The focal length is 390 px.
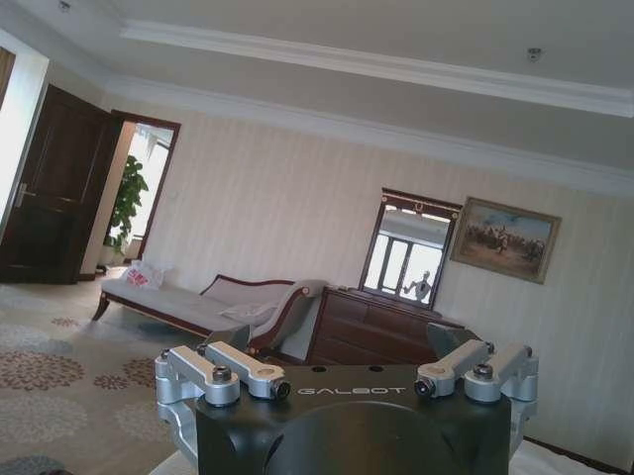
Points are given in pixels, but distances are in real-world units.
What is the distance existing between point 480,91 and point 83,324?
11.334ft

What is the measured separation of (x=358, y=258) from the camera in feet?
11.83

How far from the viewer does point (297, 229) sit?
374.3cm

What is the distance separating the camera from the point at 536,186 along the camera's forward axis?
10.989 ft

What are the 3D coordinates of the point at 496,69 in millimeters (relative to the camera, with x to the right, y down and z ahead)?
(1151, -1112, 2504)

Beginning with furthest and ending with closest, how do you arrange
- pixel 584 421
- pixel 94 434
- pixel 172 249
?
1. pixel 172 249
2. pixel 584 421
3. pixel 94 434

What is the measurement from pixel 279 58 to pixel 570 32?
1.80 meters

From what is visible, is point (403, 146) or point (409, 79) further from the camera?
point (403, 146)

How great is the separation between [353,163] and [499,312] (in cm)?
184.9

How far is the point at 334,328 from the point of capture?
3.17 m

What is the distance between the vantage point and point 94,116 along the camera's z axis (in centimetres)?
401.1

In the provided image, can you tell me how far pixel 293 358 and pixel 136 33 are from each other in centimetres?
299.6

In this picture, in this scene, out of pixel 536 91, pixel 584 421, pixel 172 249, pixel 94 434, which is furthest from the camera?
pixel 172 249

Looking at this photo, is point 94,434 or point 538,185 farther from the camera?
point 538,185

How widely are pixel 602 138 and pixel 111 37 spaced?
3885 millimetres

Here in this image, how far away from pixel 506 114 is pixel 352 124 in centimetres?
140.1

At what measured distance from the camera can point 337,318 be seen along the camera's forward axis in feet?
10.39

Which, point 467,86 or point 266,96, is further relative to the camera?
point 266,96

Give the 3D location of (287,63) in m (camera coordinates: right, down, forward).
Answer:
(-0.224, -1.315, 2.873)

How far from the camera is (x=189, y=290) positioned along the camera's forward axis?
3876 millimetres

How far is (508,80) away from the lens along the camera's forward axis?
253.4 centimetres

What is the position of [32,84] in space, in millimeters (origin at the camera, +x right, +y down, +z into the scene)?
(-2624, -1446, 3566)

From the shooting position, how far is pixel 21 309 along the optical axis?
10.034 feet
